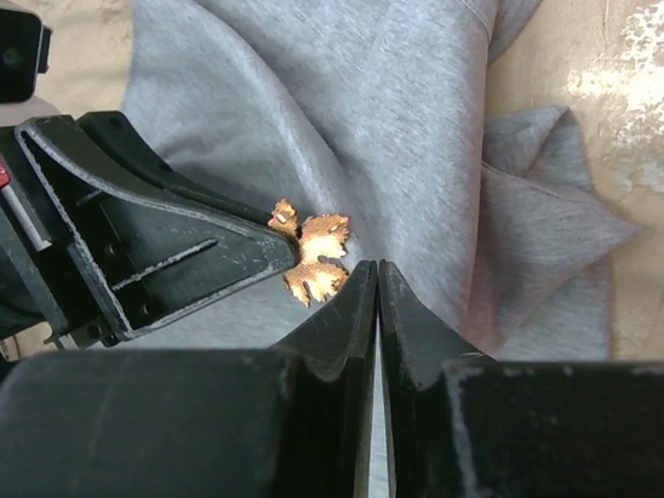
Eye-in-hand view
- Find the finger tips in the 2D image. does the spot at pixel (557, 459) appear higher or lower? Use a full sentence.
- In the 2D image, the spot at pixel (557, 459) appears lower than the finger tips.
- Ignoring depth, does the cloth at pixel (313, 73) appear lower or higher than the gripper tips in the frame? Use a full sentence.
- The cloth at pixel (313, 73) is higher in the frame.
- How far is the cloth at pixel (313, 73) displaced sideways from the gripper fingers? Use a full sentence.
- To line the gripper up with the cloth at pixel (313, 73), it needs to move 3.4 centimetres to the left.
